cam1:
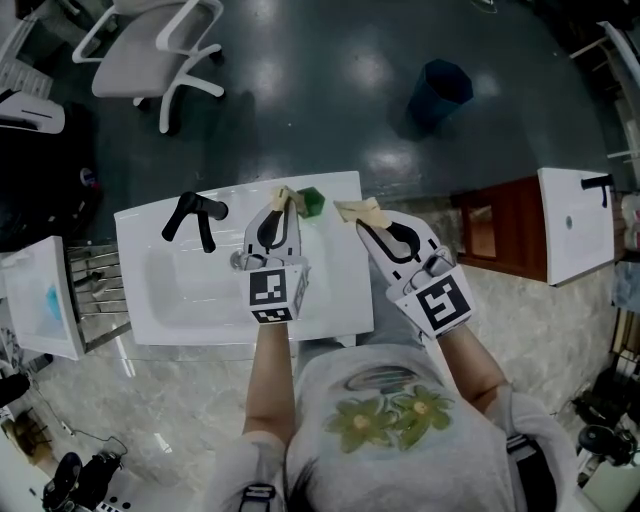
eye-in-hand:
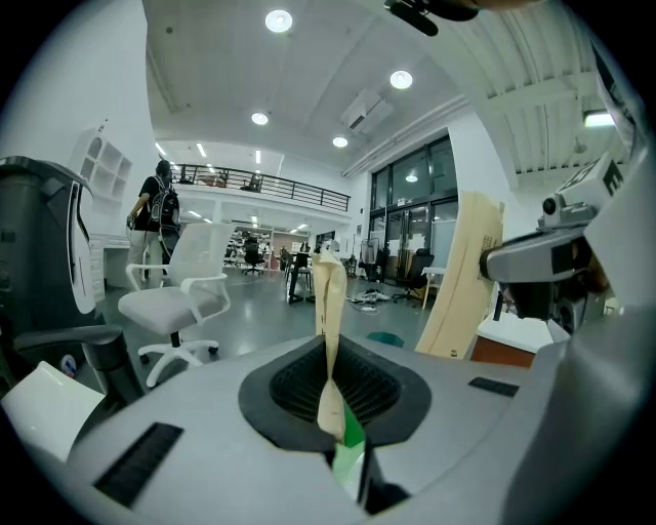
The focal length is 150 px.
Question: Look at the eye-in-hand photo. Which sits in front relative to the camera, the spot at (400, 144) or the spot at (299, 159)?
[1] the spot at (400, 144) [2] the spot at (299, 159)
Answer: [1] the spot at (400, 144)

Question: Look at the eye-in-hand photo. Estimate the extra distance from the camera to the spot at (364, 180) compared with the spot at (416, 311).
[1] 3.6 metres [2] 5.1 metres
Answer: [1] 3.6 metres

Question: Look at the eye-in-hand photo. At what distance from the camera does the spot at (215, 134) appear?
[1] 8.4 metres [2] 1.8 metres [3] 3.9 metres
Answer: [3] 3.9 metres

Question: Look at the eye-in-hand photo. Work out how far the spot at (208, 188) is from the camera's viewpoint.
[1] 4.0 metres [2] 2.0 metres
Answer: [1] 4.0 metres

